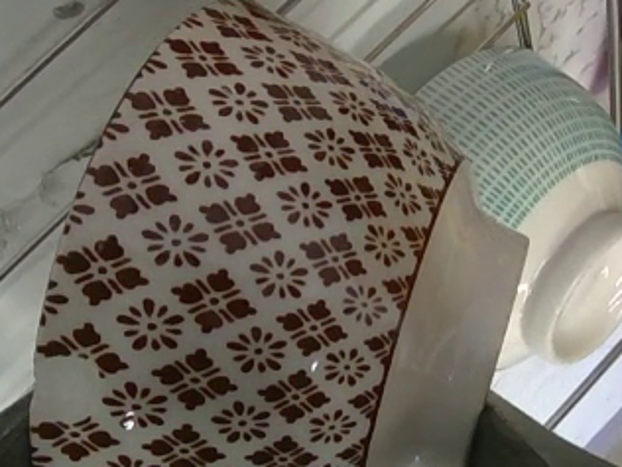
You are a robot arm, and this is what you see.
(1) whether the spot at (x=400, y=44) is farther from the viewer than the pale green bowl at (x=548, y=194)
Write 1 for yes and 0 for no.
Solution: 1
